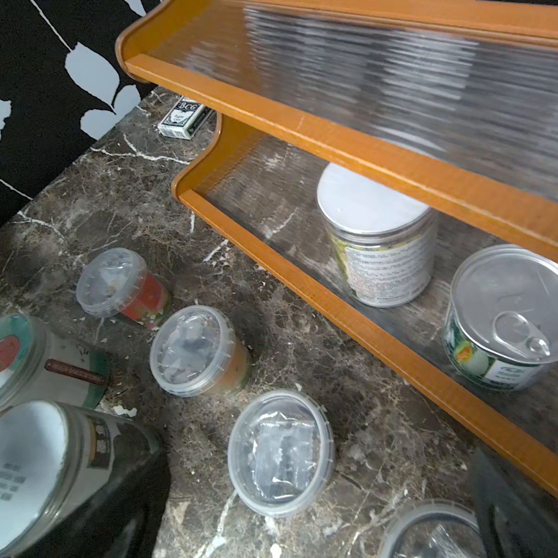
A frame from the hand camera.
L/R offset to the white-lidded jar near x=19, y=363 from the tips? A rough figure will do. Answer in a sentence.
The lateral offset of the white-lidded jar near x=19, y=363 from the gripper fingertips is 25 cm to the left.
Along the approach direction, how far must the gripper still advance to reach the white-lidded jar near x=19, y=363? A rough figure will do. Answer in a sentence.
Depth-wise, along the approach, the white-lidded jar near x=19, y=363 lies in front of the fingers by 14 cm.
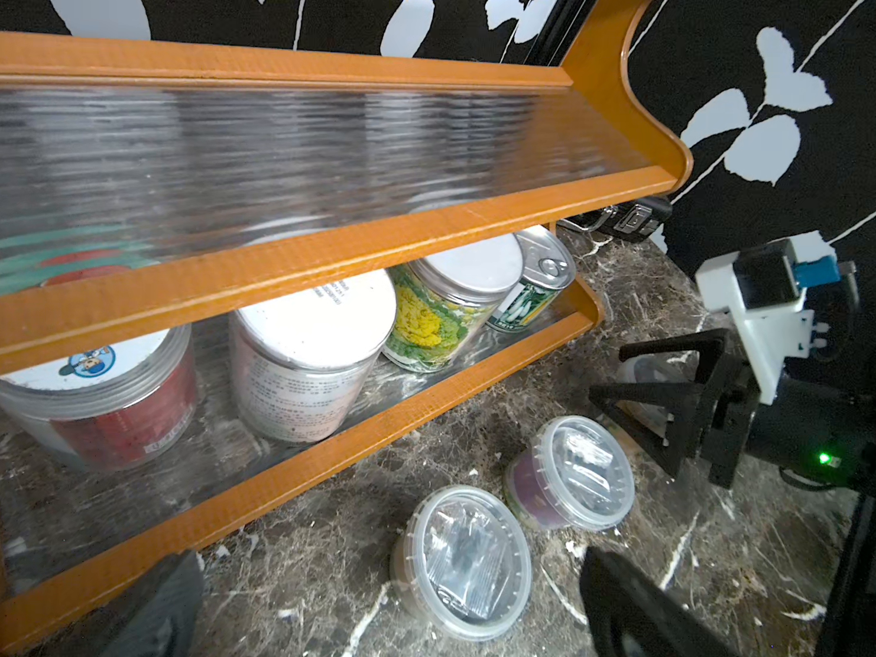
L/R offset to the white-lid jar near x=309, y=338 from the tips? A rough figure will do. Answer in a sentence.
The lateral offset of the white-lid jar near x=309, y=338 from the gripper fingertips is 4 cm to the left.
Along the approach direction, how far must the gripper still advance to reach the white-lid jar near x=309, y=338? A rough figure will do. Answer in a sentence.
Depth-wise, along the approach, the white-lid jar near x=309, y=338 lies in front of the fingers by 10 cm.
